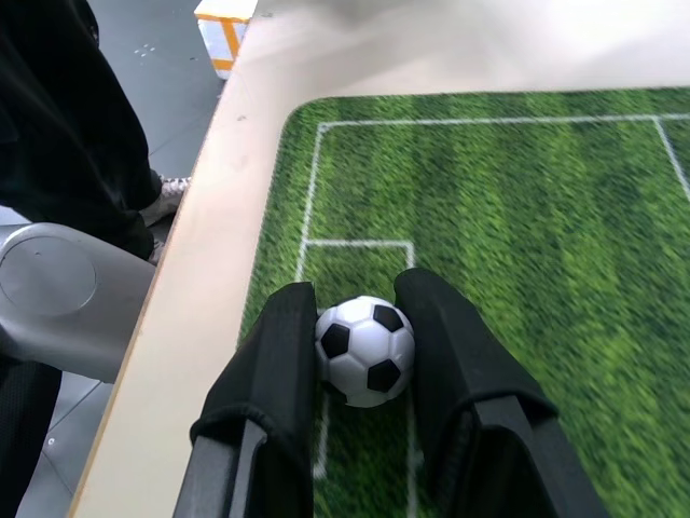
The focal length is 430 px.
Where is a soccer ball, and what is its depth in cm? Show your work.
Position in the image: (367, 350)
Edge pixels: (359, 297), (373, 406)
Apparent size = sqrt((373 - 359)^2 + (406 - 297)^2) = 110 px
Actual size: about 2.1 cm
Distance = focal length * actual size / apparent size = 430 * 2.1 / 110 = 8.2 cm
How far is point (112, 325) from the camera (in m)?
0.301
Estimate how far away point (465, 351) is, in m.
0.067
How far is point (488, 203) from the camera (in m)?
0.122
